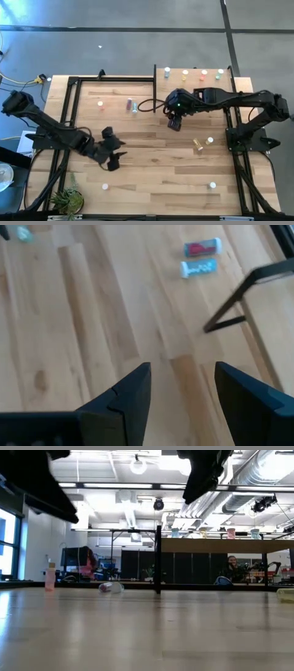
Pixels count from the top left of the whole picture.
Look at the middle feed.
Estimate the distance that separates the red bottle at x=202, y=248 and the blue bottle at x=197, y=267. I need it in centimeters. 3.7 centimeters.
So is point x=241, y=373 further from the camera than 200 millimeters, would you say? No.
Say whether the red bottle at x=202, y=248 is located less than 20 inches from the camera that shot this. Yes.
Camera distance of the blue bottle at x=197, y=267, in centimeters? 34.4 centimeters.
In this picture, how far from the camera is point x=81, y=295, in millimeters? 347 millimeters.
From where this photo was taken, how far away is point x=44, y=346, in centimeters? 32.8 centimeters.
